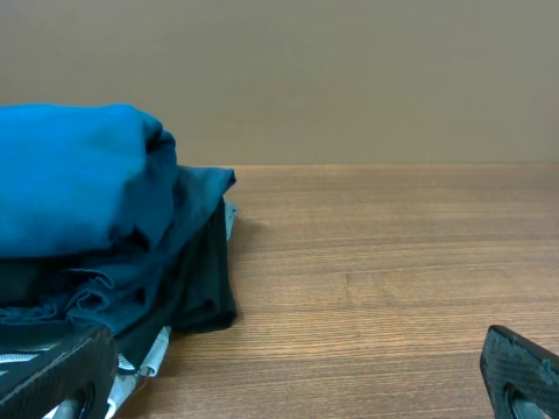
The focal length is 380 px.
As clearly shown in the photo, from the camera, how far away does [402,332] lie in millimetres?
313

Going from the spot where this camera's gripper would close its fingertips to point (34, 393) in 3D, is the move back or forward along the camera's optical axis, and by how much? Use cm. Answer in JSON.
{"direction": "back", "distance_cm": 2.6}

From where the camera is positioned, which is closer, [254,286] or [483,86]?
[254,286]

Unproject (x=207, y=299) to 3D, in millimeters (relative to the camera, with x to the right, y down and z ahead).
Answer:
(-55, 70, 298)

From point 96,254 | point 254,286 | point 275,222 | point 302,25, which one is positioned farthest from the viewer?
point 302,25

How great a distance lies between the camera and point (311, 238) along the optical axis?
17.12 inches

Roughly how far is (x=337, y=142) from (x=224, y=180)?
0.266 m

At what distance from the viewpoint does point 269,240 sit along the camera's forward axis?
0.433 m

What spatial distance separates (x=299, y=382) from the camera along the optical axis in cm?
27.8

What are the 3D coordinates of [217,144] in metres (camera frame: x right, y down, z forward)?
(-0.098, -0.102, 0.607)

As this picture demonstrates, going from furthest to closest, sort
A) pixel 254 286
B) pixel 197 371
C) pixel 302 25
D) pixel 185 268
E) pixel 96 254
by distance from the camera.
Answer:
pixel 302 25 > pixel 254 286 > pixel 185 268 > pixel 197 371 > pixel 96 254

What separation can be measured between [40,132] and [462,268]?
39.2cm

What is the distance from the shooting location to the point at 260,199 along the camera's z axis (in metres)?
0.518

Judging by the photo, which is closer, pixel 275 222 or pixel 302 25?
pixel 275 222

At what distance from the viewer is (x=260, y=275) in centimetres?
38.3

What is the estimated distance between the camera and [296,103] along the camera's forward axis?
1.868 ft

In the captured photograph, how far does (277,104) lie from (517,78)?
366 mm

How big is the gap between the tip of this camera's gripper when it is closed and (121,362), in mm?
188

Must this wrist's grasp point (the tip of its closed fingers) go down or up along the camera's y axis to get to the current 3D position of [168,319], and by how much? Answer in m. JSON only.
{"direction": "down", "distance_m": 0.048}

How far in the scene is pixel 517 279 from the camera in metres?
0.363

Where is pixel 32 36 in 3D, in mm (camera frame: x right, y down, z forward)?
(-330, -231, 522)

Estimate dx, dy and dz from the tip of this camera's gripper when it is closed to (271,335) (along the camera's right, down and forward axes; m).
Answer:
(-0.011, 0.071, 0.220)

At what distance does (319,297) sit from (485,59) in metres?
0.439

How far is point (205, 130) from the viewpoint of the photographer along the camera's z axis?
59.4 cm

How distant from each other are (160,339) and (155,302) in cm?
2.7

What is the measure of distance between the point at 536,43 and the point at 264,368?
57.4 cm
